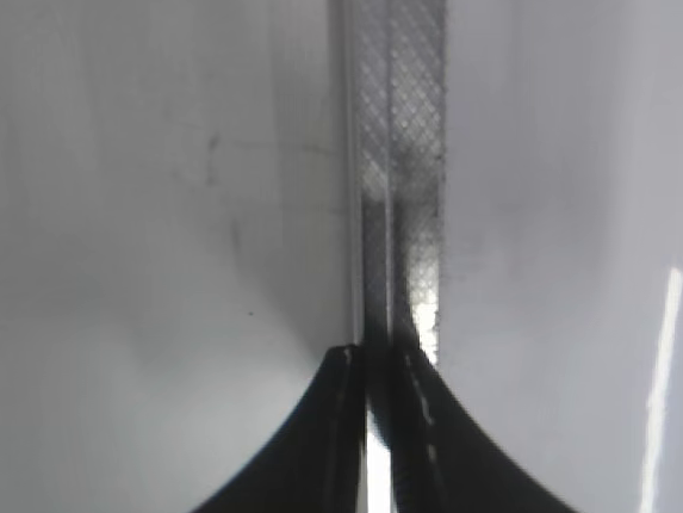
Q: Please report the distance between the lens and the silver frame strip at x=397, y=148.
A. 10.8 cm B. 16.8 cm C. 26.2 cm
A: A
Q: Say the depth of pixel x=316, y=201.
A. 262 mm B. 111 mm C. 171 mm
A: B
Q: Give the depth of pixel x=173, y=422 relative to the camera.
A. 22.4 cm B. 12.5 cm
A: B
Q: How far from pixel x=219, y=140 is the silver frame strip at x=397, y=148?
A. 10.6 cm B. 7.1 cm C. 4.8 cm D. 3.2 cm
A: D
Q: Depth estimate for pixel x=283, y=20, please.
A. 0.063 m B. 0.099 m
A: B
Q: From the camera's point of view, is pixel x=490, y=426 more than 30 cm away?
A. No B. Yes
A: A
